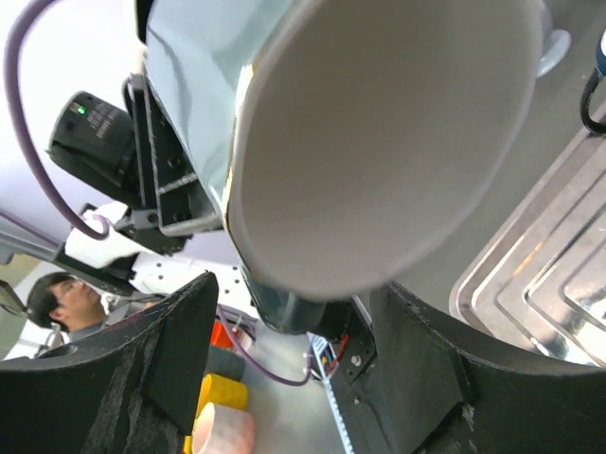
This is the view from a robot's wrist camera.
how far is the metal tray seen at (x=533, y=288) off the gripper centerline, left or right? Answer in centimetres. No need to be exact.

right by 22 centimetres

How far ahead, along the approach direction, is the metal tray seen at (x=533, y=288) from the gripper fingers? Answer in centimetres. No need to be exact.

10 centimetres

